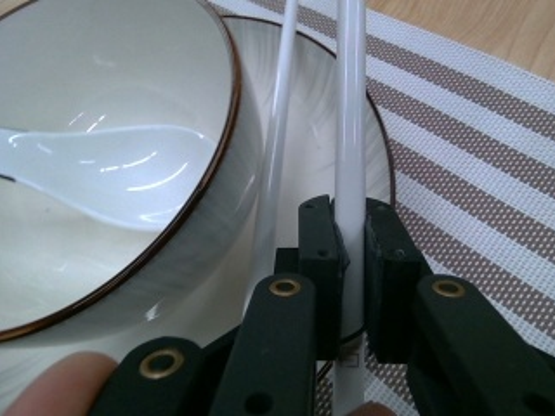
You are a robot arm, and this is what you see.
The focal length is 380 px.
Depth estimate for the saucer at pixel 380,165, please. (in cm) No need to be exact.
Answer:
12 centimeters.
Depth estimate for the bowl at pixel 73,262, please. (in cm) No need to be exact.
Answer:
15 centimeters.
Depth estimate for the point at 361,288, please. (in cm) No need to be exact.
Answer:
8 centimeters.
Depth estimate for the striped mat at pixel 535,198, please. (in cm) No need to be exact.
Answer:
13 centimeters.
